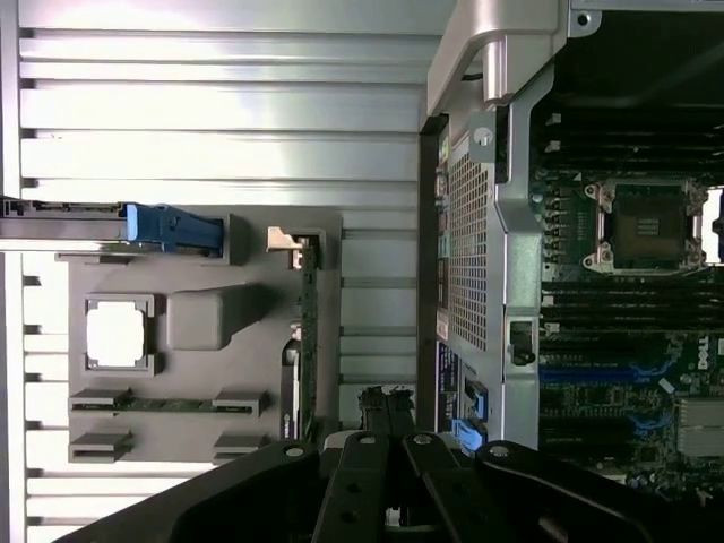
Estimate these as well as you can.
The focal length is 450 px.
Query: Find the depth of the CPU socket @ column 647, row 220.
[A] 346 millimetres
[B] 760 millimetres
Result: [A] 346 millimetres
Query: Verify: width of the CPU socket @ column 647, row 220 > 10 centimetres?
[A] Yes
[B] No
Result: [B] No
